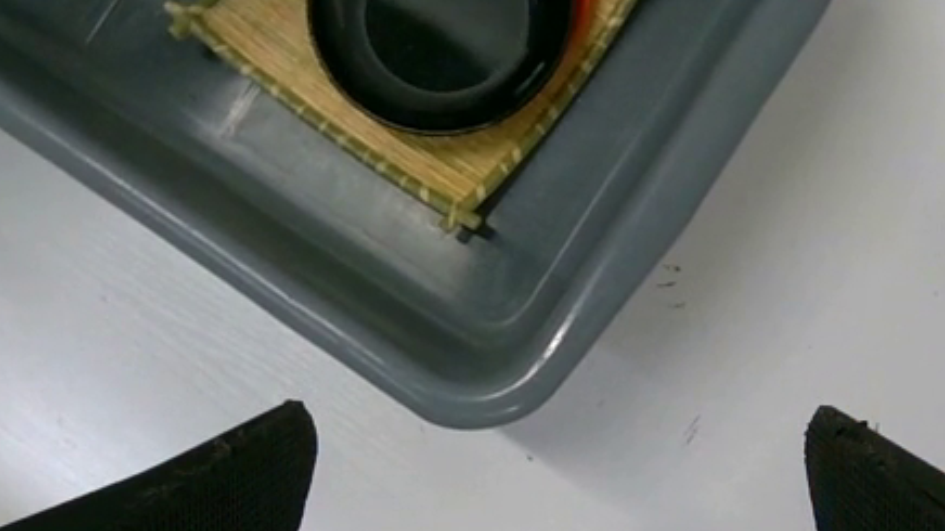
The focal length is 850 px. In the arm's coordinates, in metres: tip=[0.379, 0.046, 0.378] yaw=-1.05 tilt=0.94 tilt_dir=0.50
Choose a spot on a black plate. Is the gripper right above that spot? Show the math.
Black plate: at (449, 31)
Going straight down, the gripper lands at: (571, 389)
Error right in the image: about -0.073 m
Error up in the image: about 0.211 m
Image right, in the arm's axes = (cos(yaw), sin(yaw)) = (cos(-1.05), sin(-1.05)) = (0.498, -0.867)
Image up, in the arm's axes = (-sin(yaw), cos(yaw)) = (0.867, 0.498)
Move = error right * image right + error up * image up = -0.073 * (0.498, -0.867) + 0.211 * (0.867, 0.498) = (0.147, 0.168) m
Target = tip + move = (0.379, 0.046) + (0.147, 0.168) = (0.526, 0.214) m
Length of the move = sqrt(0.147^2 + 0.168^2) = 0.223 m
Lined up (within 0.02 m)? 0.223 >= 0.02, so no
